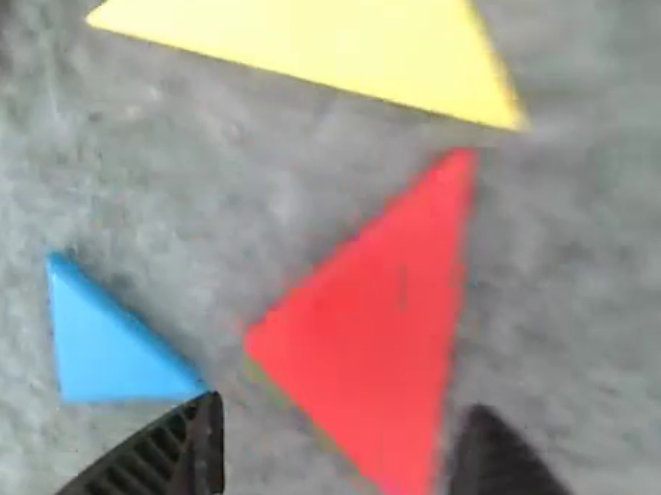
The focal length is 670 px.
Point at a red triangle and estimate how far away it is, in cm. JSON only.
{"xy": [356, 344], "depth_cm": 16.2}
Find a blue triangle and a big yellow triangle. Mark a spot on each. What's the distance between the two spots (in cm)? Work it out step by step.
Blue triangle: pixel (110, 356), depth ≈ 15.4 cm
Big yellow triangle: pixel (385, 28), depth ≈ 14.1 cm
Offset in the image plane ≈ 9.3 cm
Depth offset = 15.4 − 14.1 = 1.3 cm
Total distance = √(offset in the image plane² + depth offset²) = √(9.3² + 1.3²) = 9.4 cm
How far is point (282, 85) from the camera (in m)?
0.15
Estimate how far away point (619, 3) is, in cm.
14.4
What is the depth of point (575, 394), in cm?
17.3
